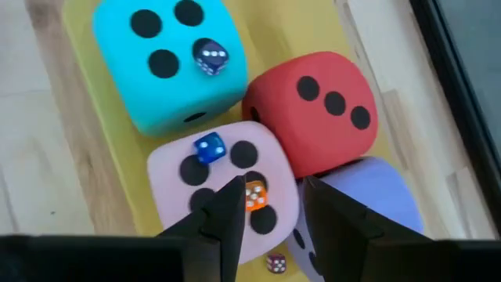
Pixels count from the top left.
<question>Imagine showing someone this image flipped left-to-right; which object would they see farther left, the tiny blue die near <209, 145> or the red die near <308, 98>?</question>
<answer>the red die</answer>
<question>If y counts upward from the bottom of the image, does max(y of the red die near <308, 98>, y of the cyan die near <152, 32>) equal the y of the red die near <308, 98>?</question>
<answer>no</answer>
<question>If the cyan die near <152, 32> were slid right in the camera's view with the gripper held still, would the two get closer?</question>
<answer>yes</answer>
